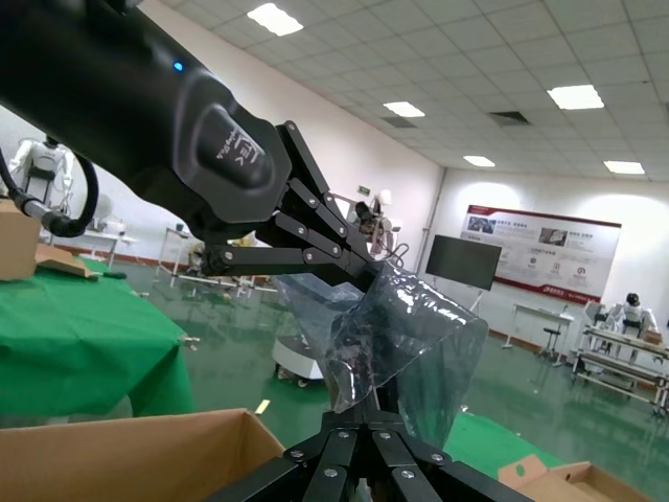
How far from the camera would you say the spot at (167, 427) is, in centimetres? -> 51.8
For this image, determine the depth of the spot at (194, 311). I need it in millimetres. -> 4622
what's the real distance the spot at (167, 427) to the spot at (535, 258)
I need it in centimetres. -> 921.8
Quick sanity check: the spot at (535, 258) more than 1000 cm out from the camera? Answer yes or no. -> no
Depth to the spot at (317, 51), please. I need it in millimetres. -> 6454
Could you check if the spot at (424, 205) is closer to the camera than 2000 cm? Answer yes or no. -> yes
